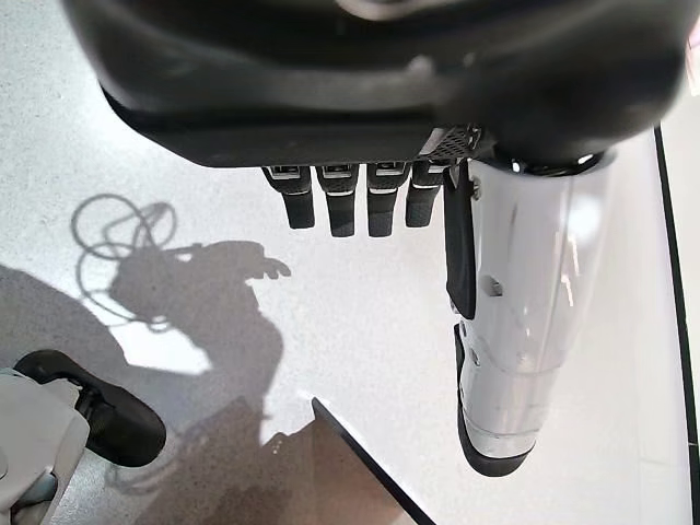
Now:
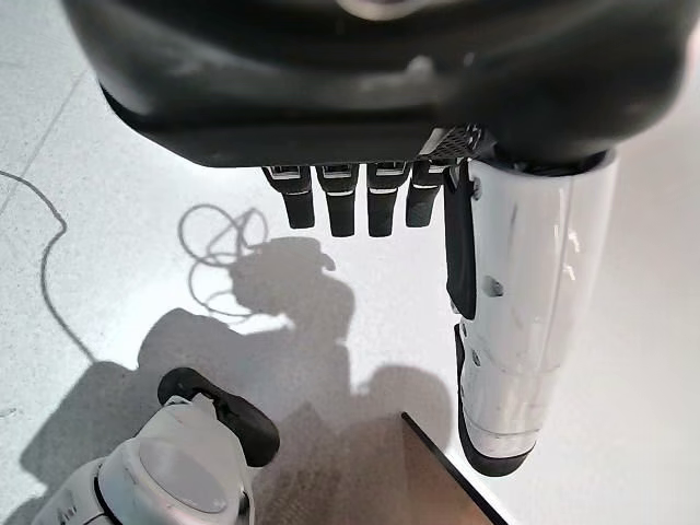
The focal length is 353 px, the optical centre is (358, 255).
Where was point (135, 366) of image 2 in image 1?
out of view
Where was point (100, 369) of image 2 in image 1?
out of view
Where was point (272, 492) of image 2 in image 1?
[158, 494]
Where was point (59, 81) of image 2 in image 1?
out of view
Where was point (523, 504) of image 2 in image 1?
[428, 486]
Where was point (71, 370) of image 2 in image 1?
out of view
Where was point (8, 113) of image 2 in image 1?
out of view
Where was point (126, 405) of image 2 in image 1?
out of view
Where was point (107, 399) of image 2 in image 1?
out of view
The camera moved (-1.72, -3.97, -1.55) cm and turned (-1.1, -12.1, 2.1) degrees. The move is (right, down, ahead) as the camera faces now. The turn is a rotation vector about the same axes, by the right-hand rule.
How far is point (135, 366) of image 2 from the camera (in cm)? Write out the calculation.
Same point in image 1: out of view, so can't triangulate
Estimated depth ≈ 45.0 cm
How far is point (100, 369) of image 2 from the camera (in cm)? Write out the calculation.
Same point in image 1: out of view, so can't triangulate
Estimated depth ≈ 43.9 cm
